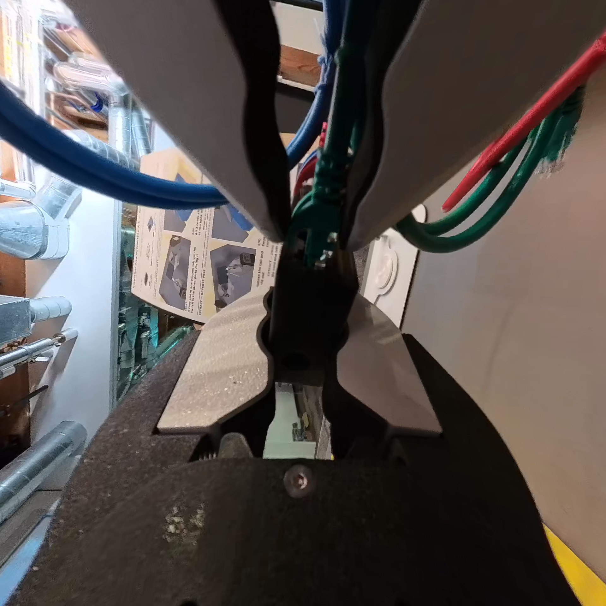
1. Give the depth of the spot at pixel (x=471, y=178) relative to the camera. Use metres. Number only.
0.122
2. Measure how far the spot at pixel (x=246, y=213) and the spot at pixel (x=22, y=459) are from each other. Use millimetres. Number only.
3521
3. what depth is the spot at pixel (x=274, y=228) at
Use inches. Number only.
2.6
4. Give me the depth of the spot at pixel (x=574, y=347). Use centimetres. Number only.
18.5
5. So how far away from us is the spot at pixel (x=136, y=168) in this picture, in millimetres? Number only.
2751
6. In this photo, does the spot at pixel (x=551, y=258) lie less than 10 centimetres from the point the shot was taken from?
No
